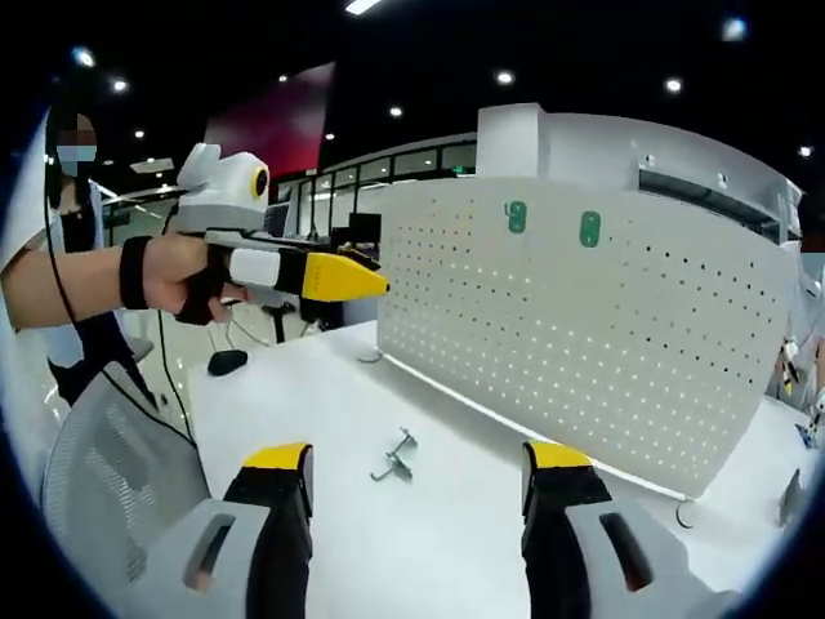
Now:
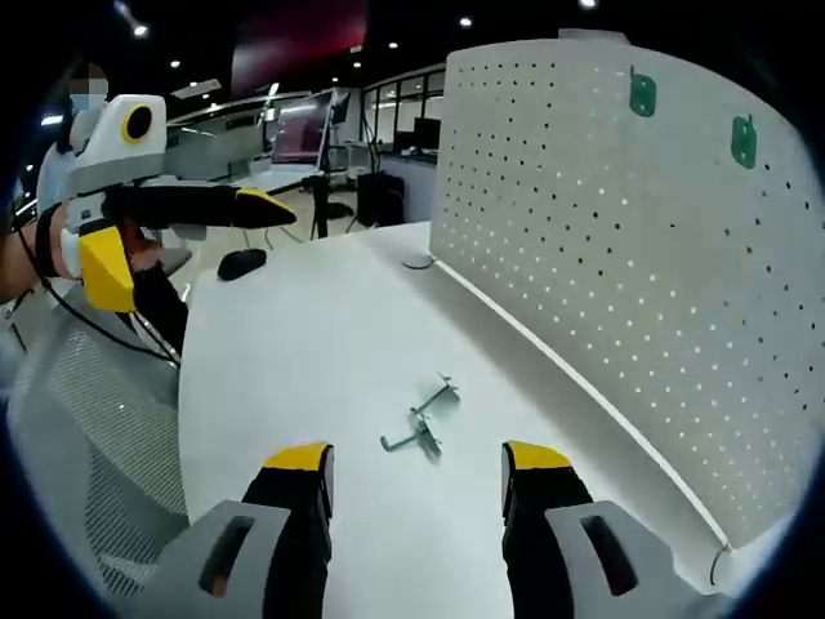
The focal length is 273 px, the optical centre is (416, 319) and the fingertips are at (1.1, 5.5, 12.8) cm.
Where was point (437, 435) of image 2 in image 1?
[407, 467]
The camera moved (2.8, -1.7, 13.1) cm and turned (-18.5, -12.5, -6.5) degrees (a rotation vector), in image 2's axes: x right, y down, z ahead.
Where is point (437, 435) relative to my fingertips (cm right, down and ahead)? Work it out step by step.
In image 1: (407, 467)
Lens distortion: too large to triangulate
Estimated depth ≈ 22.2 cm
Right of the camera ≈ 1.8 cm
Down from the camera ≈ 10.1 cm
Offset = (right, down, depth) - fingertips = (1.8, 10.1, 22.2) - (1.1, 5.5, 12.8) = (0.7, 4.6, 9.4) cm
Between the fingers? no
